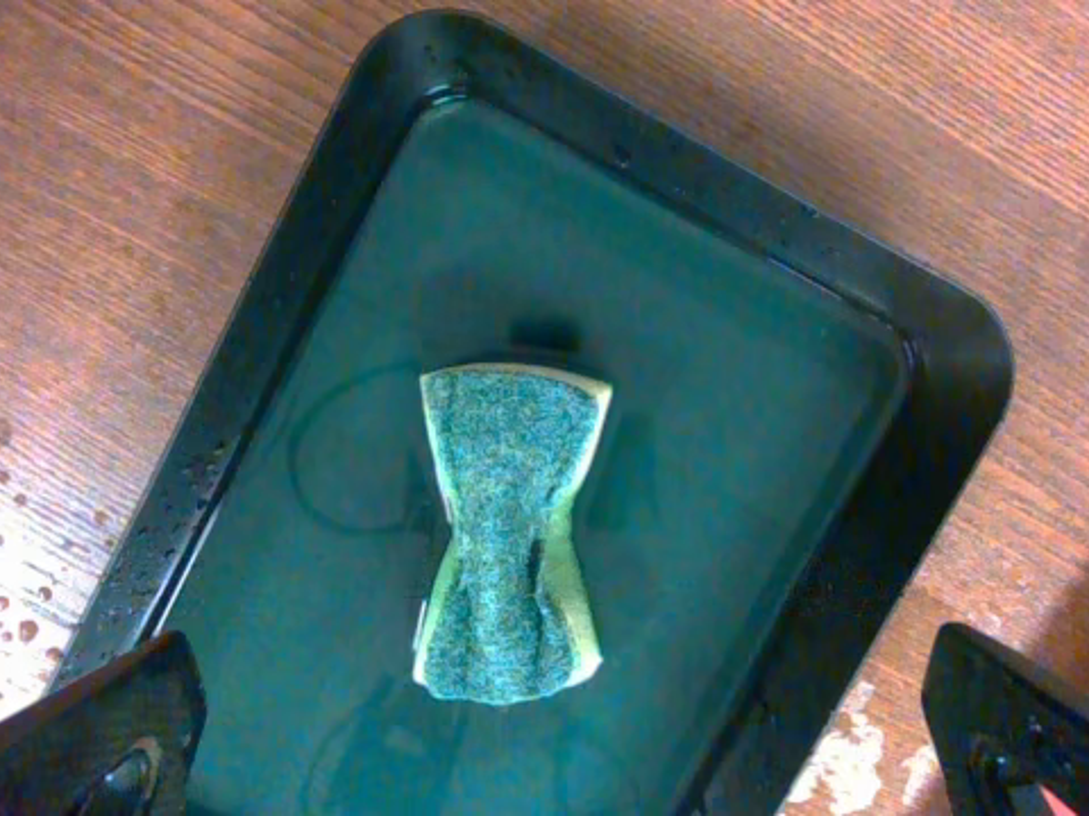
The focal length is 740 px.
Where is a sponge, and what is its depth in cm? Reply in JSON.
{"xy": [513, 415], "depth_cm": 20.0}
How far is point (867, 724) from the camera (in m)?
0.245
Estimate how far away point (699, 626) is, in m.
0.237
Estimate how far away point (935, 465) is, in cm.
20.5
